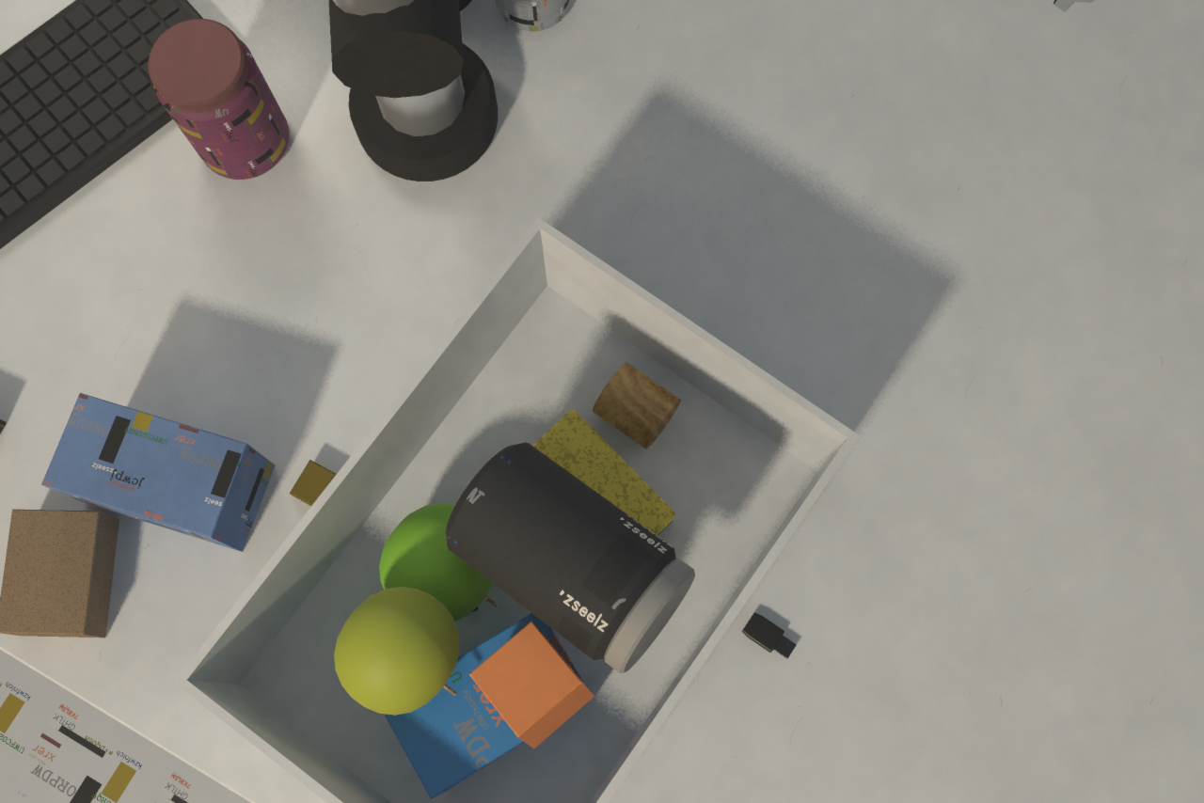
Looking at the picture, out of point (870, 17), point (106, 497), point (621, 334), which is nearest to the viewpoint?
point (106, 497)

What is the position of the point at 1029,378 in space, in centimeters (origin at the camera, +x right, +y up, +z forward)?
(32.3, 1.7, 95.1)

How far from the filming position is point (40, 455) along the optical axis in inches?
36.87

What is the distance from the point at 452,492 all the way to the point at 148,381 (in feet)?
0.81

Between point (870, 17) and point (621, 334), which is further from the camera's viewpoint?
point (870, 17)

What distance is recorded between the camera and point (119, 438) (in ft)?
2.82

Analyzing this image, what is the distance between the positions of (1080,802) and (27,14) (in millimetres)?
1009

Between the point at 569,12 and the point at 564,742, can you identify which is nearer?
the point at 564,742

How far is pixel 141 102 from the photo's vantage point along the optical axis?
3.240 feet

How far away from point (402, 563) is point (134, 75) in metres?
0.46

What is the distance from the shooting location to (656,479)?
0.93m

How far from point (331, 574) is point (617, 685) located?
22.1 cm

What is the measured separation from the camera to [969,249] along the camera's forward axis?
0.98m

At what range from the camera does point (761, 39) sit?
1.02 metres

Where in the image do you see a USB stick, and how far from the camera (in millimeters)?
[768,636], 897 millimeters

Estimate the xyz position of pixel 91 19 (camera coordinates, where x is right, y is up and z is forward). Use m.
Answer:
(-0.408, 0.306, 1.007)

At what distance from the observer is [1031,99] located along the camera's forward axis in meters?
1.01

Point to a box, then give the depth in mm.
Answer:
(160, 472), 855 mm

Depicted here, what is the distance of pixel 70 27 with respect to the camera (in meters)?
1.01
